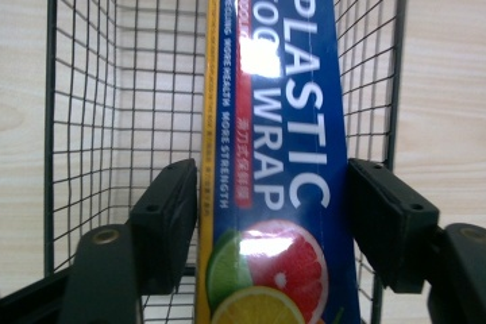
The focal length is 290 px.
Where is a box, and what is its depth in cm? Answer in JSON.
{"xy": [277, 276], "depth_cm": 7.6}
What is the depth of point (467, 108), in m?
0.220
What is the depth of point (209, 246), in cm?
8.0
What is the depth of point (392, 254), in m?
0.072
